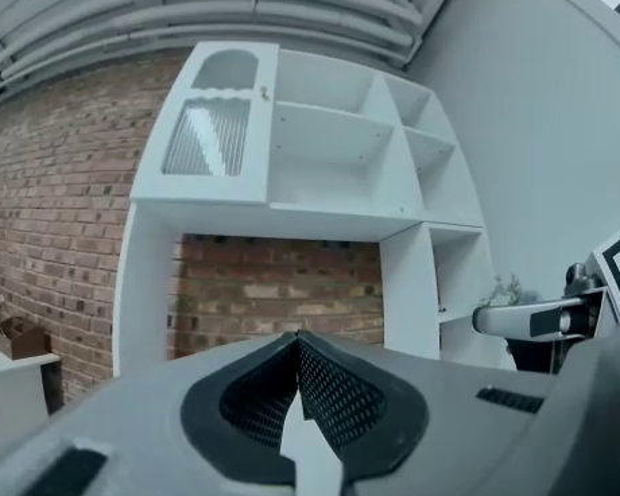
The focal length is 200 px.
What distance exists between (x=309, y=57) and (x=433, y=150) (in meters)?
0.561

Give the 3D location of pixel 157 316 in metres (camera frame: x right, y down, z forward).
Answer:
(-0.391, 0.186, 0.436)

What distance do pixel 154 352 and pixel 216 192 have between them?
1.446 ft

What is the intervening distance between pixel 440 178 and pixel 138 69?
66.80 inches

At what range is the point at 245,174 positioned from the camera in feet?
1.262

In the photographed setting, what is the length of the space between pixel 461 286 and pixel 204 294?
86.4 cm

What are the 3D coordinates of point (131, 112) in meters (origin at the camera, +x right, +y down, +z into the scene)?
(-0.847, -0.644, 0.637)

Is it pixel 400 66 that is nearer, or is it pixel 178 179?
pixel 178 179

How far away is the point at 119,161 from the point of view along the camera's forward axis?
59.3 centimetres

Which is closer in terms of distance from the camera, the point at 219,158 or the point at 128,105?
the point at 219,158

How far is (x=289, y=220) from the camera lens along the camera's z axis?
478 mm

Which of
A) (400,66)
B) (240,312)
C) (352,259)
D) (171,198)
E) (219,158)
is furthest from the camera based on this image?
(400,66)

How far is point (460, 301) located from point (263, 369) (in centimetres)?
78.5

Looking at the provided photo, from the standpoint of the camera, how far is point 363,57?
1043 mm

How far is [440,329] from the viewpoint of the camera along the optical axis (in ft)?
2.357

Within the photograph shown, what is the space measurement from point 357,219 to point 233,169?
30.3 cm

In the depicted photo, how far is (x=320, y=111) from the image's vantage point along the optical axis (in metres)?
0.497

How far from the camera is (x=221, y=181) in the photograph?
1.218ft

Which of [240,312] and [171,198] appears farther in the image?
[240,312]

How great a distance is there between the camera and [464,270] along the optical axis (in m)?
0.625

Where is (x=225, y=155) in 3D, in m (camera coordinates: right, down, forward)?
(-0.180, -0.199, 0.389)

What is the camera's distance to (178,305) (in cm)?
57.3

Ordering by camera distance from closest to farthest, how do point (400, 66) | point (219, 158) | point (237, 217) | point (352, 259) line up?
point (219, 158)
point (237, 217)
point (352, 259)
point (400, 66)
